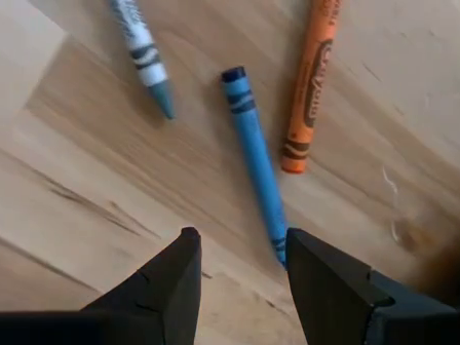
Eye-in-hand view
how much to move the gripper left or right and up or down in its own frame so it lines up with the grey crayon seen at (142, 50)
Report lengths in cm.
3.4 cm left, then 5.8 cm up.

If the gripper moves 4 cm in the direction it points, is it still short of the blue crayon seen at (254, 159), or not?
No.

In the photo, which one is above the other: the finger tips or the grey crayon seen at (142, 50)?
The grey crayon seen at (142, 50).

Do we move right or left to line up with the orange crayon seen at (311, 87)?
Right.

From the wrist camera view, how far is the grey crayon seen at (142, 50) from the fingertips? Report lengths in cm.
About 7.0 cm.

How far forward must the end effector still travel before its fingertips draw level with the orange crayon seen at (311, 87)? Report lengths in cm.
About 2.0 cm.

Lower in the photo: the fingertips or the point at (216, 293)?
The point at (216, 293).

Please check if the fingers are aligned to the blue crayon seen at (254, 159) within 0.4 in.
No.

